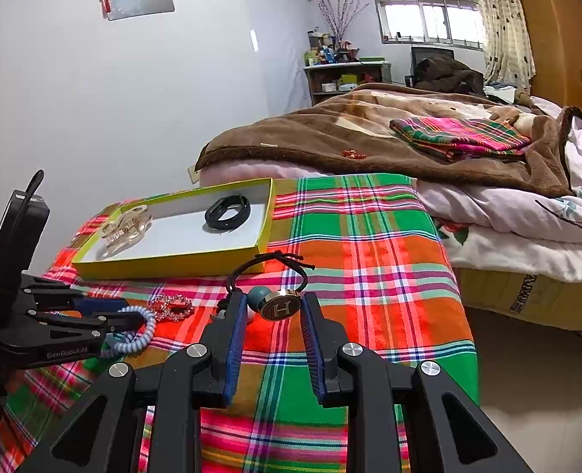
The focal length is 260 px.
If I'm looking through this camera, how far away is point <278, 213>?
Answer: 336 millimetres
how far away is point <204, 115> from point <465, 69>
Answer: 2127 millimetres
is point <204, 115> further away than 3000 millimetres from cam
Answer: no
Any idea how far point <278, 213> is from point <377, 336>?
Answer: 209 millimetres
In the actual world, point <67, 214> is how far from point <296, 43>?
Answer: 2171 millimetres
